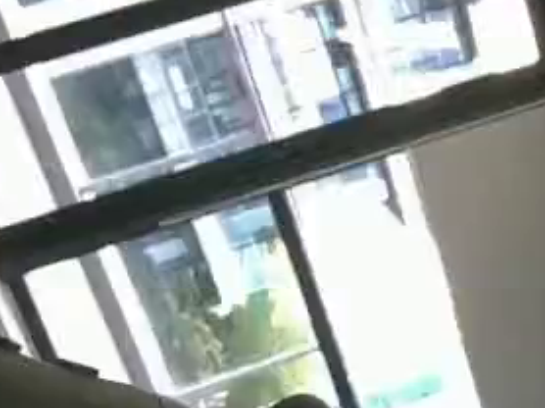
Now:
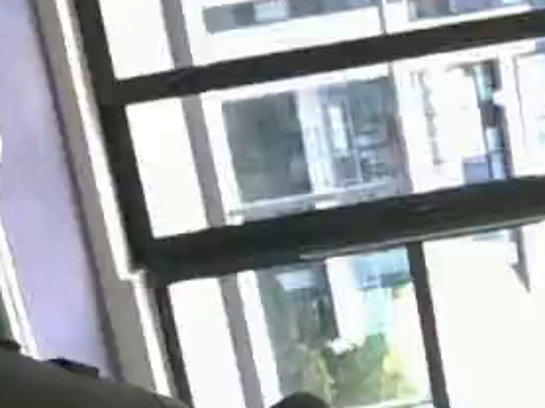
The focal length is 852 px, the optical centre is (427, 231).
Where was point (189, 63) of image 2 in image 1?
[4, 39]
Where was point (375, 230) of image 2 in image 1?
[235, 185]
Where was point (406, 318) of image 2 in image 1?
[283, 270]
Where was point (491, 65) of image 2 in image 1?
[331, 3]
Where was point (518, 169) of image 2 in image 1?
[374, 104]
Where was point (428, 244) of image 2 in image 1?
[290, 191]
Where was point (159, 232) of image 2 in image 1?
[3, 221]
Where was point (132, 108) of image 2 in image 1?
out of view
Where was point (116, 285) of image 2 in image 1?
out of view
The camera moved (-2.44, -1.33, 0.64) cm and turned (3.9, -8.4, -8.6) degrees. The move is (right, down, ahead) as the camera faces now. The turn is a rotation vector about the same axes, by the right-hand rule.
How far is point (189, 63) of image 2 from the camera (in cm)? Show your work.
Same point in image 1: (4, 39)
Lens distortion: small
Corrected for the turn = (4, 39) rotated by (-3.9, 8.4, 8.6) degrees = (181, 60)
Disparity in x = 181 - 189 = -8 px, too small to triangulate
Estimated depth ≈ 254.9 cm
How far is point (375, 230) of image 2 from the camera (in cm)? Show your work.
Same point in image 1: (235, 185)
Lens distortion: small
Corrected for the turn = (235, 185) rotated by (-3.9, 8.4, 8.6) degrees = (367, 225)
Disparity in x = 367 - 375 = -8 px, too small to triangulate
Estimated depth ≈ 257.1 cm
